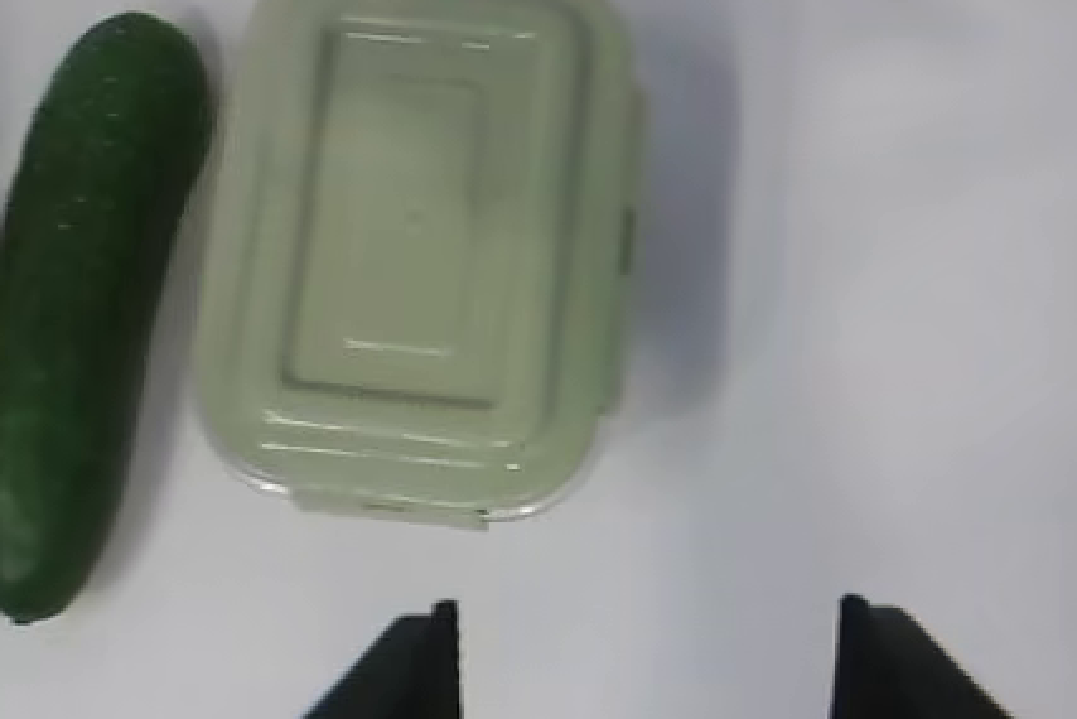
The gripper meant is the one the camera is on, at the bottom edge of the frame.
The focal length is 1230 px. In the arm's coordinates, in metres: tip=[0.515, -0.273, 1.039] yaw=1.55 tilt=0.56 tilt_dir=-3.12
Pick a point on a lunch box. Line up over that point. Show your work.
Lunch box: pixel (419, 230)
Where the gripper would land: (650, 635)
Error right in the picture ≈ -0.057 m
Error up in the picture ≈ 0.103 m
Picture right, in the arm's axes = (cos(yaw), sin(yaw)) = (cos(1.55), sin(1.55)) = (0.021, 1.000)
Picture up, in the arm's axes = (-sin(yaw), cos(yaw)) = (-1.000, 0.021)
Move = error right · picture right + error up · picture up = -0.057 · (0.021, 1.000) + 0.103 · (-1.000, 0.021) = (-0.104, -0.055) m
Goal = tip + move = (0.515, -0.273) + (-0.104, -0.055) = (0.411, -0.328) m
Length of the move = √((-0.104)² + (-0.055)²) = 0.118 m
Lined up already (within 0.02 m)? 0.118 ≥ 0.02, so no
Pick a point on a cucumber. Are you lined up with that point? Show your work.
Cucumber: pixel (79, 306)
Where the gripper would land: (650, 635)
Error right in the picture ≈ -0.152 m
Error up in the picture ≈ 0.090 m
Picture right, in the arm's axes = (cos(yaw), sin(yaw)) = (cos(1.55), sin(1.55)) = (0.021, 1.000)
Picture up, in the arm's axes = (-sin(yaw), cos(yaw)) = (-1.000, 0.021)
Move = error right · picture right + error up · picture up = -0.152 · (0.021, 1.000) + 0.090 · (-1.000, 0.021) = (-0.093, -0.150) m
Goal = tip + move = (0.515, -0.273) + (-0.093, -0.150) = (0.422, -0.423) m
Length of the move = √((-0.093)² + (-0.150)²) = 0.176 m
Lined up (within 0.02 m)? 0.176 ≥ 0.02, so no
